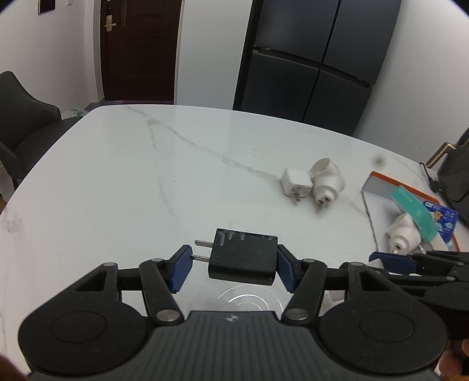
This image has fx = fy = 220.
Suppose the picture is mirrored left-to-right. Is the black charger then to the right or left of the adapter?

right

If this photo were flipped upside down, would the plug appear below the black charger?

yes

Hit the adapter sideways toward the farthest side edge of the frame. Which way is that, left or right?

left

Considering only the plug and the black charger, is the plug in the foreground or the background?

the background

